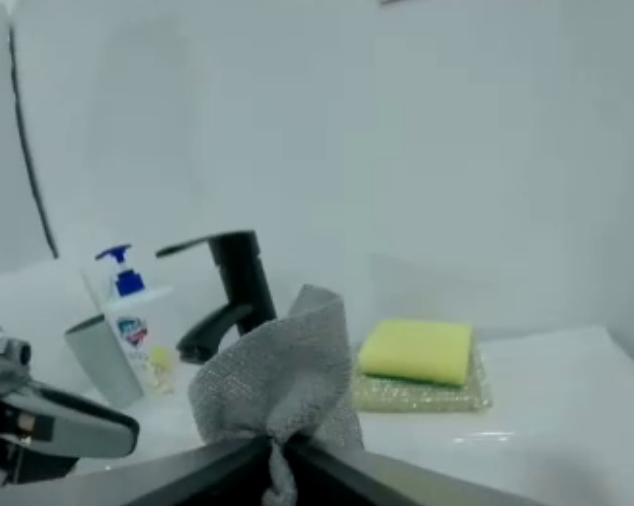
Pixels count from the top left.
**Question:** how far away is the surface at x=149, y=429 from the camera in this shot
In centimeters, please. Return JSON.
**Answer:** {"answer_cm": 27.1}

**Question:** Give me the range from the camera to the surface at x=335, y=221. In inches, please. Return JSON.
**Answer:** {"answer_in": 12.8}

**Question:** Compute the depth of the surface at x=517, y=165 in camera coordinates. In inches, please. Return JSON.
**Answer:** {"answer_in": 10.5}

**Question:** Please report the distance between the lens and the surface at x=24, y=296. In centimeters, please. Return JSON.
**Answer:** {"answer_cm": 34.9}

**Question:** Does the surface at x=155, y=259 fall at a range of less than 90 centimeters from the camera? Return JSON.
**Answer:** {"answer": true}

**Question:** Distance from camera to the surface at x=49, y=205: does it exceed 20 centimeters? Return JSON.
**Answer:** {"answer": true}

